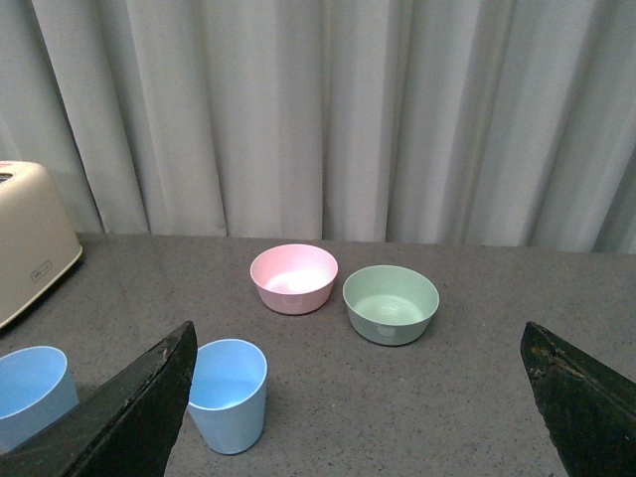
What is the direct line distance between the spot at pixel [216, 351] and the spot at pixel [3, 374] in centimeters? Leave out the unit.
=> 19.0
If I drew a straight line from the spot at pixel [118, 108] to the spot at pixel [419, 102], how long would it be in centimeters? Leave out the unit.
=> 46.7
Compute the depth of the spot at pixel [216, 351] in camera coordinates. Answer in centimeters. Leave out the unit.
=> 38.0
